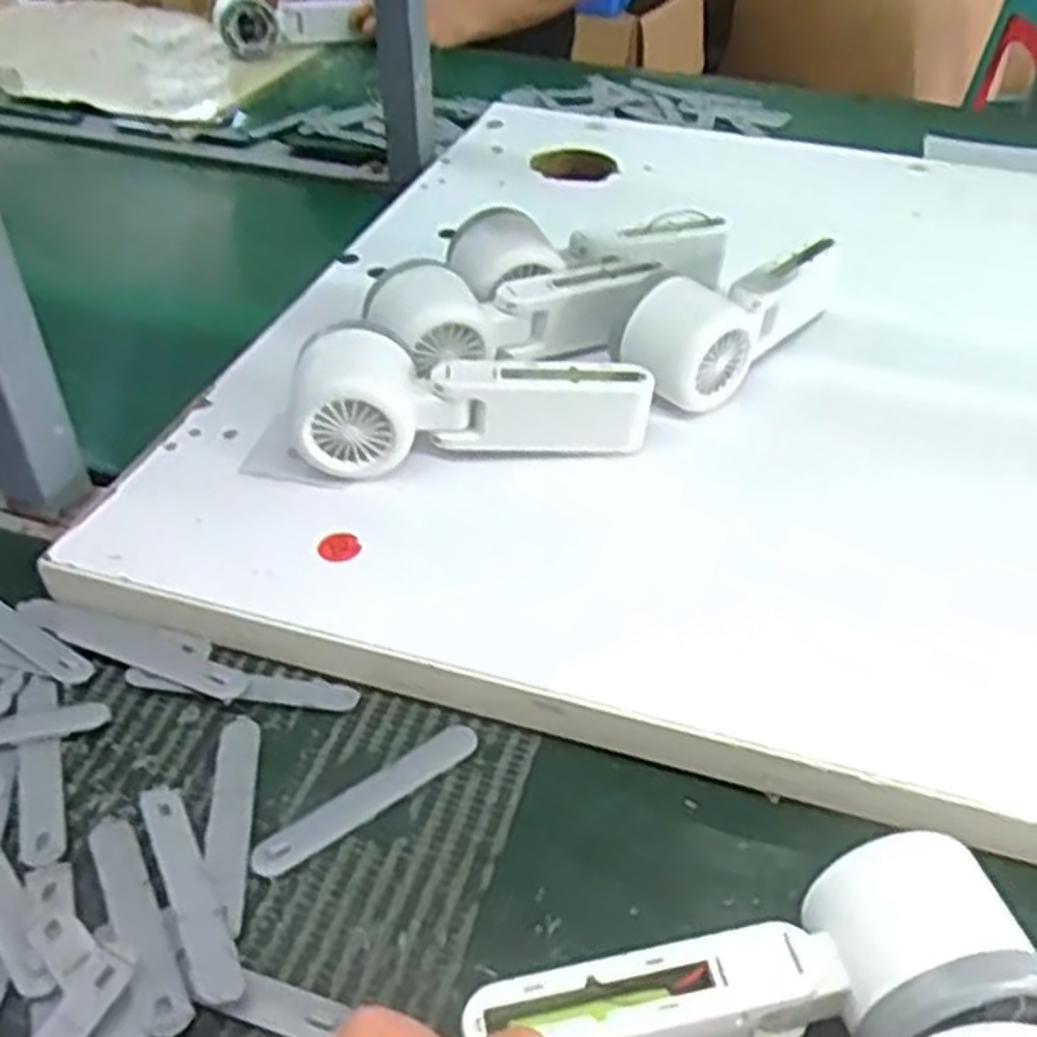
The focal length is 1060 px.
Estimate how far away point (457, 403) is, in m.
0.486
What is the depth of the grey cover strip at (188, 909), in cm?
36.4
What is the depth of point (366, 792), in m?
0.394
